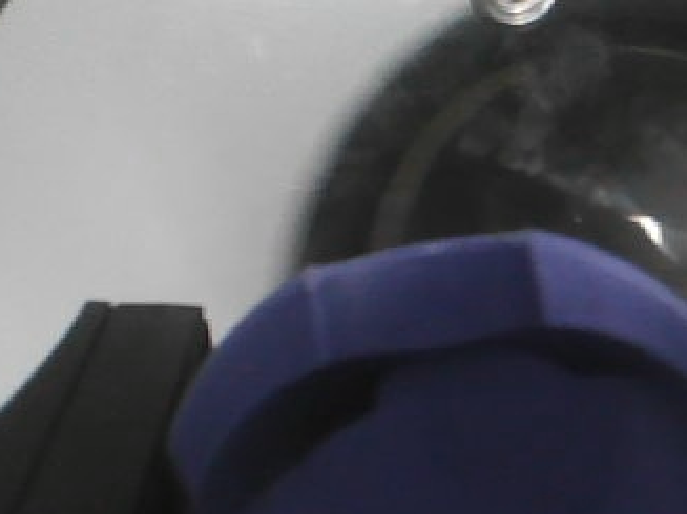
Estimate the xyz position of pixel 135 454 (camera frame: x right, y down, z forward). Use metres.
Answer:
(-0.017, 0.016, 0.092)

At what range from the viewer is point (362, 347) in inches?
3.51

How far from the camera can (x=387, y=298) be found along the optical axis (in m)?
0.088

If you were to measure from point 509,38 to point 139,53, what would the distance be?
0.334ft

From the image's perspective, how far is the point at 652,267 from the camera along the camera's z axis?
0.752ft

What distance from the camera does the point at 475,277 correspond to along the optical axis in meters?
0.087

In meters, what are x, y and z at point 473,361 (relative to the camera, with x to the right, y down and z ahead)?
(0.012, 0.009, 0.094)

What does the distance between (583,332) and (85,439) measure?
0.142 ft

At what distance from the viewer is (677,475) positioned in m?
0.096

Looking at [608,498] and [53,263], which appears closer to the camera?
[608,498]

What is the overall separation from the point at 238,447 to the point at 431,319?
2.1 centimetres

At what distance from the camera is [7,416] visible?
0.311 ft

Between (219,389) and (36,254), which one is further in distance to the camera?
(36,254)

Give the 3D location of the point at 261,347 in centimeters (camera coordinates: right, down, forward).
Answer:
(-0.7, 0.8, 9.1)

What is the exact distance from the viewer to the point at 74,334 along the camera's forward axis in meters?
0.107

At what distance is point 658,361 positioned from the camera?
0.090 metres

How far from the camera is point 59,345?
0.105m

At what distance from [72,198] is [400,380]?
21.7cm

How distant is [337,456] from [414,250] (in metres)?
0.022
